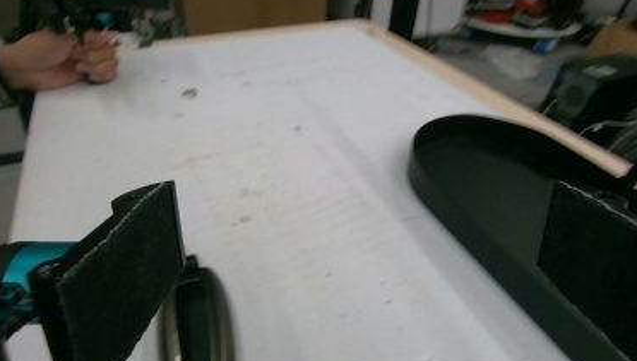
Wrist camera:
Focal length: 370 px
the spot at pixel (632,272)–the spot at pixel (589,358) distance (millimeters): 191
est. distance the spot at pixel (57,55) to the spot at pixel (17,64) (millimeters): 45
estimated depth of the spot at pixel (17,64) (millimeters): 429
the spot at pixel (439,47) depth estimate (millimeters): 2444
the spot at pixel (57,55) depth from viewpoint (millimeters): 433
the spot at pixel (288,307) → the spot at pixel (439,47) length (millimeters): 2538
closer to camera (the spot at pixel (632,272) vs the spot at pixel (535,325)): spot at pixel (632,272)
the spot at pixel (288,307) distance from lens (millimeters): 241
